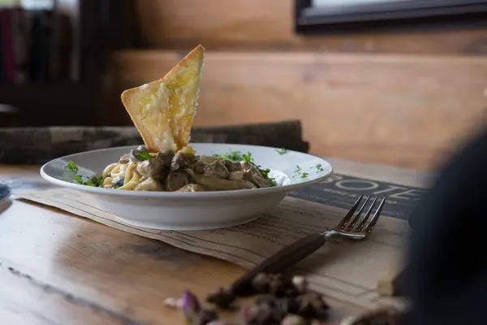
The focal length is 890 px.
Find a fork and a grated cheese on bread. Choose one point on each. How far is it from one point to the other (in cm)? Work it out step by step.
Fork: pixel (316, 242), depth ≈ 73.3 cm
Grated cheese on bread: pixel (167, 104), depth ≈ 90.1 cm
Difference in the image plane ≈ 18.5 cm
Depth difference = 90.1 - 73.3 = 16.8 cm
Total distance = √(difference in the image plane² + depth difference²) = √(18.5² + 16.8²) = 25.0 cm
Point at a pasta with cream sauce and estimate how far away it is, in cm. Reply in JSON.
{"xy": [183, 171], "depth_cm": 83.9}
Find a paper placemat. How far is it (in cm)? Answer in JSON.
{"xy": [289, 226], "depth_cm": 83.2}
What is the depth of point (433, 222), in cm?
50.8
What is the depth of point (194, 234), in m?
0.800
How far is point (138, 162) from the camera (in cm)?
84.9
